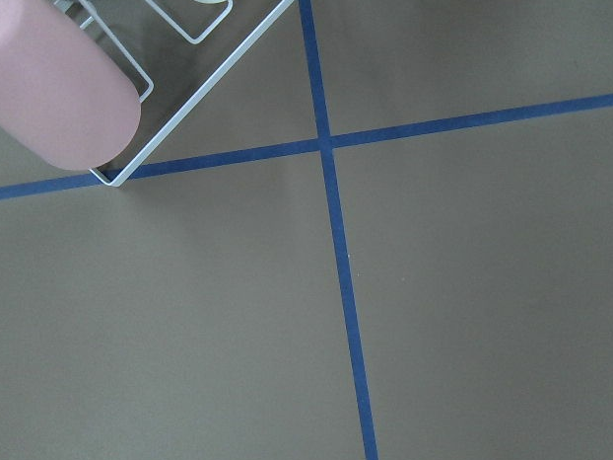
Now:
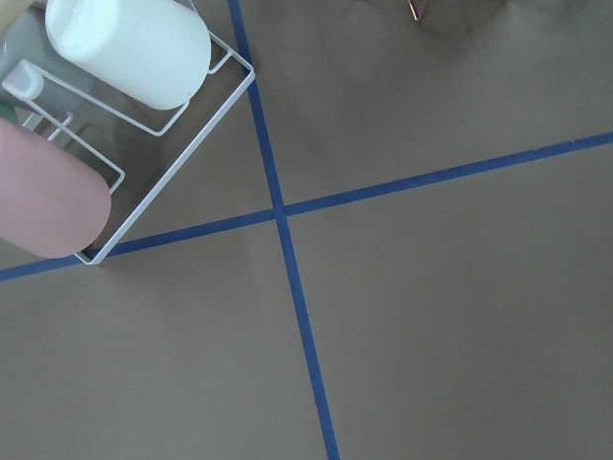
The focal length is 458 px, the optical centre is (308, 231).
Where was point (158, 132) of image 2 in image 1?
[194, 39]
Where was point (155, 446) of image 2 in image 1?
[172, 388]
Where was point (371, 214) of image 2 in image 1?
[427, 153]
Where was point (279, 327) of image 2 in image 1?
[316, 270]
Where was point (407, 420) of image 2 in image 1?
[448, 379]
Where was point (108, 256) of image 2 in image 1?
[130, 178]
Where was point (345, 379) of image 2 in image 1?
[384, 332]
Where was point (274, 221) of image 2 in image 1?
[318, 153]
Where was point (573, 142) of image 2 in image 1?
out of view
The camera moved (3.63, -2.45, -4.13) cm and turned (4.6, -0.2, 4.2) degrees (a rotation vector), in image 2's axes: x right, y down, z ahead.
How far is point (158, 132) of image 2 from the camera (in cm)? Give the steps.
In image 1: (194, 39)
Lens distortion: small
Without the rotation = (194, 39) rotated by (-4.6, 0.2, -4.2) degrees = (187, 89)
Shift in y = 89 - 132 = -43 px
Pixels from centre = 89 - 231 = -142 px
Depth = (focal length · move down - pixels from centre · move ahead) / shift = (458 · (-2.45) - (-142) · (-4.13)) / (-43) = (-1122.1 - 586.46) / (-43) = -1708.56 / (-43) = 39.7 cm
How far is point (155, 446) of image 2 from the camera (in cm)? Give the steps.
In image 1: (172, 388)
Lens distortion: small
Without the rotation = (172, 388) rotated by (-4.6, 0.2, -4.2) degrees = (183, 440)
Shift in x = 183 - 155 = 28 px
Pixels from centre = 183 - 308 = -125 px
Depth = (focal length · move right - pixels from centre · move ahead) / shift = (458 · 3.63 - (-125) · (-4.13)) / 28 = (1662.54 - 516.25) / 28 = 1146.29 / 28 = 40.9 cm
